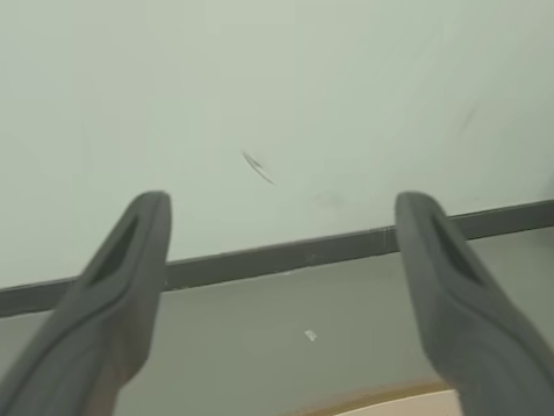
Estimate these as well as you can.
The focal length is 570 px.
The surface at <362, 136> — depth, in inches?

27 in

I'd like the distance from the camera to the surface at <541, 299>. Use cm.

71 cm

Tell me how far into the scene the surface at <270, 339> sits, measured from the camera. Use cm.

71 cm

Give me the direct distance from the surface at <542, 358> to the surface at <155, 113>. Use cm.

60 cm

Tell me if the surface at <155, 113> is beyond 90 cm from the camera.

nope

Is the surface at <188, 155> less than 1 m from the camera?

yep

